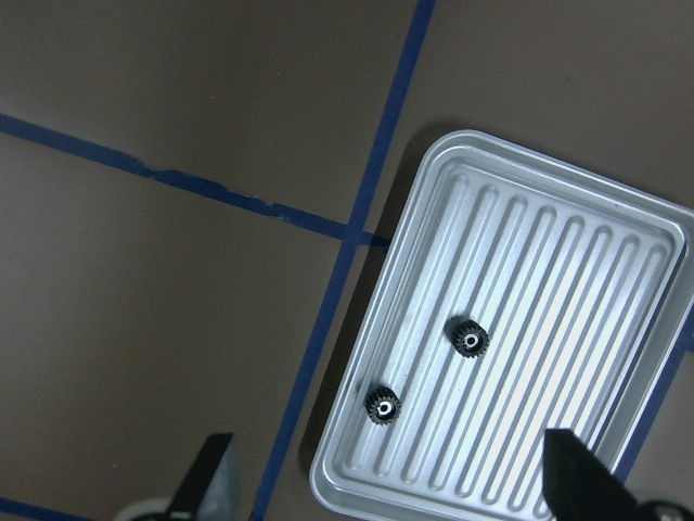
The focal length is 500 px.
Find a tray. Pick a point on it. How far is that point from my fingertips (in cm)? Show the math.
Where the fingertips would meet: pixel (387, 445), depth: about 16.0 cm
Tray: pixel (565, 249), depth: about 32.1 cm
Forward = object depth - fingertip depth = 32.1 - 16.0 = 16.1 cm
Right of the fingertips: about 12.5 cm
Down from the fingertips: about -6.5 cm
Distance = sqrt(forward^2 + right^2 + down^2) = sqrt(16.1^2 + 12.5^2 + (-6.5)^2) = 21.4 cm
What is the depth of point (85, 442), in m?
0.32
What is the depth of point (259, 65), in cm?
28.8
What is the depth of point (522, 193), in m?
0.31
